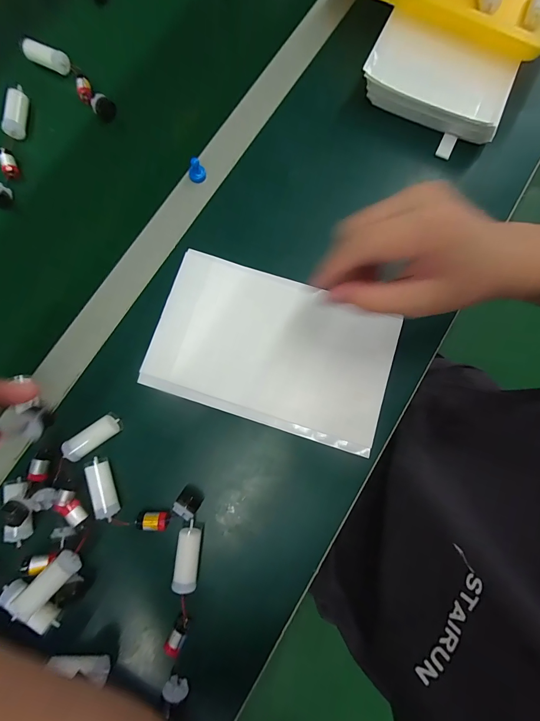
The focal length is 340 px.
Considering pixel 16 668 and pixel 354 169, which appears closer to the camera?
pixel 16 668

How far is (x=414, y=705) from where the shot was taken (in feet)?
0.65

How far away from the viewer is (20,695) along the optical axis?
16.9 centimetres

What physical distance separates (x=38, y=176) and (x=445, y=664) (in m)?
0.58

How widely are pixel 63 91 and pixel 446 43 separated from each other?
0.46 meters

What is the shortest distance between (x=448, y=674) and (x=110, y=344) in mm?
361

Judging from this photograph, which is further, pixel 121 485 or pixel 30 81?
pixel 30 81

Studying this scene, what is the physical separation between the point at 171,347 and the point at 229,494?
0.513 ft

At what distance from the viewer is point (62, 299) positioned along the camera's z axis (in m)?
0.46

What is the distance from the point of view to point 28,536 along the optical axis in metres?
0.30

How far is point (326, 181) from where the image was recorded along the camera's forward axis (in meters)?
0.40

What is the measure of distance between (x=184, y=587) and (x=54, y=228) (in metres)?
0.44

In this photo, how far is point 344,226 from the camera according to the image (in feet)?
0.72

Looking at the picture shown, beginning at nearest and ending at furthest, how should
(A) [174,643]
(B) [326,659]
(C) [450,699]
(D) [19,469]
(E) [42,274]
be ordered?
(C) [450,699]
(A) [174,643]
(D) [19,469]
(B) [326,659]
(E) [42,274]

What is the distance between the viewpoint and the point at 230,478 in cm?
32.5

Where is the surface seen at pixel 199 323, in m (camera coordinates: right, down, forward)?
(-0.072, -0.038, 0.342)

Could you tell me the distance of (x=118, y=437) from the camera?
12.70 inches

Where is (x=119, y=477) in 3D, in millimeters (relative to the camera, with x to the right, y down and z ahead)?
(-143, 111, 319)

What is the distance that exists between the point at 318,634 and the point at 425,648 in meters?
0.25

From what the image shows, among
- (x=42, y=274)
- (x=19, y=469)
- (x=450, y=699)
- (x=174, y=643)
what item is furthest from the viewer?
(x=42, y=274)

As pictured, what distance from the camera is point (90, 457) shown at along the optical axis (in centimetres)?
31.5

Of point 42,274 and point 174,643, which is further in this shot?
point 42,274

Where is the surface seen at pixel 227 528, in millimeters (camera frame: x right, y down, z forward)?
(-41, 162, 324)
